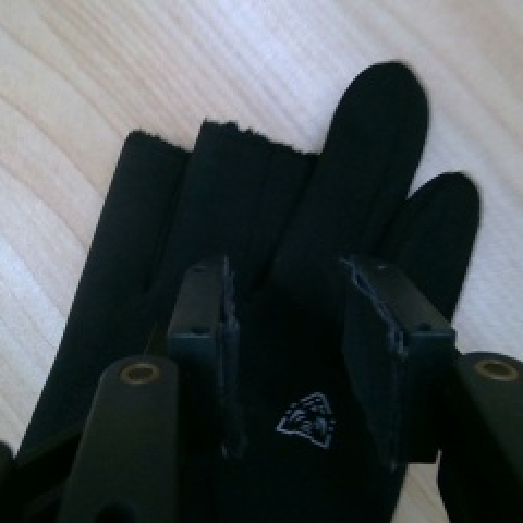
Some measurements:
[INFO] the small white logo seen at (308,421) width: 1.2 cm
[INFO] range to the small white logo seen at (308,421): 11.8 cm
